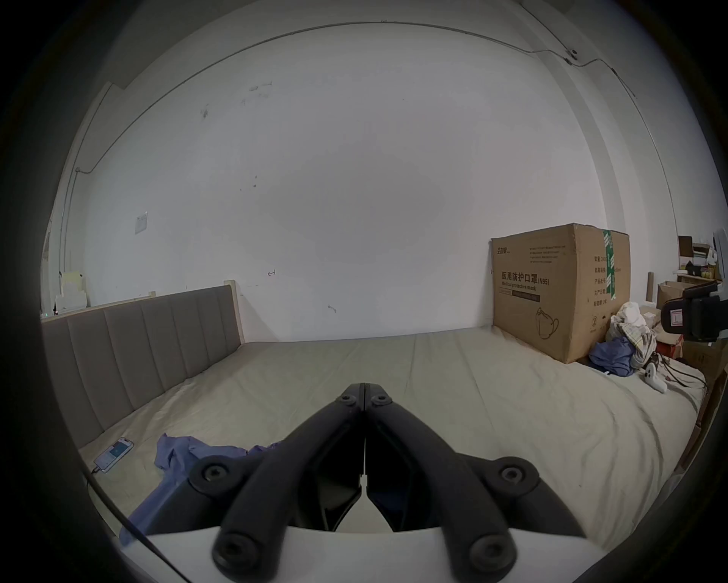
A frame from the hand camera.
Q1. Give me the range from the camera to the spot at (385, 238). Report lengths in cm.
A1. 110.6 centimeters

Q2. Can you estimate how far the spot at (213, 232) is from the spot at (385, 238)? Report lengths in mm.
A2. 1085 millimeters

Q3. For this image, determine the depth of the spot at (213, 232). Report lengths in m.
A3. 1.126 meters

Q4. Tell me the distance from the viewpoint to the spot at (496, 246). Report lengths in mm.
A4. 1023 millimeters

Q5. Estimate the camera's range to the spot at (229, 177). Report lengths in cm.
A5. 108.3 centimeters

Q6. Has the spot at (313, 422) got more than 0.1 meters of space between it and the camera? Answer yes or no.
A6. No

